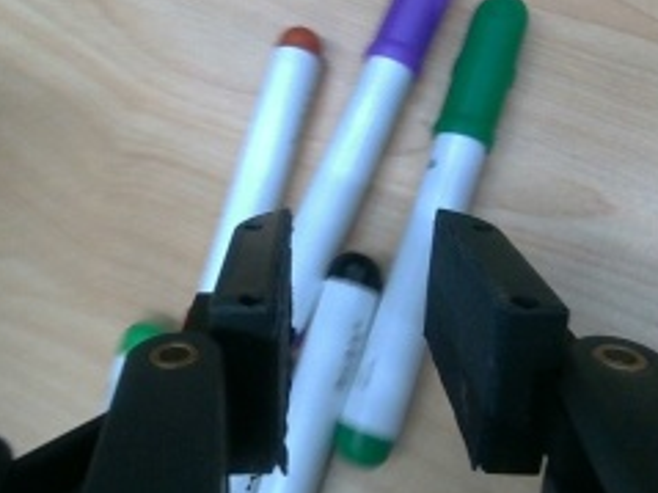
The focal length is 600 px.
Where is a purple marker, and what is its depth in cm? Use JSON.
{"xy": [329, 207], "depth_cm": 16.4}
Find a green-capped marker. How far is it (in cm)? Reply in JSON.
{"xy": [373, 408], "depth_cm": 14.9}
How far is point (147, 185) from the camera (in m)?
0.19
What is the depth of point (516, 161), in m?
0.17
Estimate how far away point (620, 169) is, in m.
0.16
